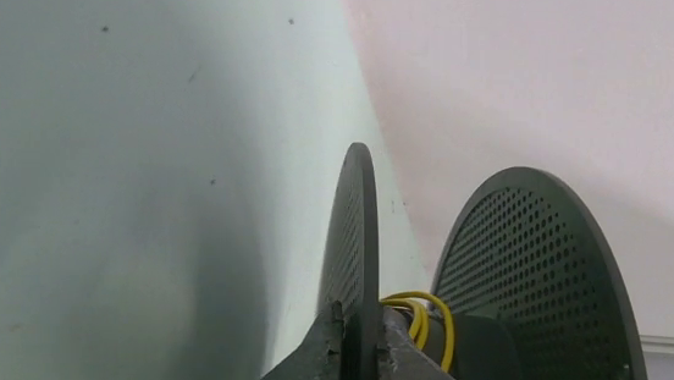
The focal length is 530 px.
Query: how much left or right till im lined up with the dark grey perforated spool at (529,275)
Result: right 5.9cm
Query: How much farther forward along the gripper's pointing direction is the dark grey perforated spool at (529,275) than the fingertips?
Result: 2.9cm
